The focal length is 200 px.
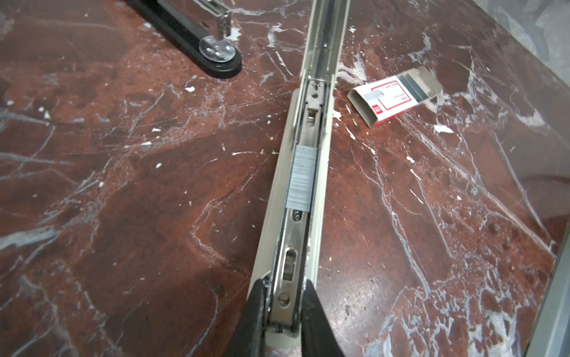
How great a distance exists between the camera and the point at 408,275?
0.145 metres

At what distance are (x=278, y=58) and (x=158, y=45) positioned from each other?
0.104 m

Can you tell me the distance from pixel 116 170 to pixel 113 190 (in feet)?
0.039

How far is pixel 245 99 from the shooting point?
0.553 ft

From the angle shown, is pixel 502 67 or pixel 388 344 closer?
pixel 388 344

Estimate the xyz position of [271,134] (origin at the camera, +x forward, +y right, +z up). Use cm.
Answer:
(16.2, -1.0, 3.2)

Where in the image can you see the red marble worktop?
(123, 185)

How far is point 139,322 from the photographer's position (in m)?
0.099

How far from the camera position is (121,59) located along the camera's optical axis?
0.153 m

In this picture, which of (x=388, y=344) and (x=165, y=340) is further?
(x=388, y=344)

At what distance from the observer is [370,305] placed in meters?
0.130

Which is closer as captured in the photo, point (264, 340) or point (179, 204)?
point (264, 340)

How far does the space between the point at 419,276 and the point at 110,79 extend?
0.858 ft

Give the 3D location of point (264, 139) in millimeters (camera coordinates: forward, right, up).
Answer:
(158, -16, 28)

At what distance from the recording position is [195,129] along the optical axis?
14.6 cm

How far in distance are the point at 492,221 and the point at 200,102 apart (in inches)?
11.00

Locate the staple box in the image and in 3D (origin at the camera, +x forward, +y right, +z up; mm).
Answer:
(389,100), at (200, 106, 72)

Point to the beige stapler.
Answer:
(289, 235)

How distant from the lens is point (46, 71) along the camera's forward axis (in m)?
0.134

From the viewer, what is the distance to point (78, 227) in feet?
0.350
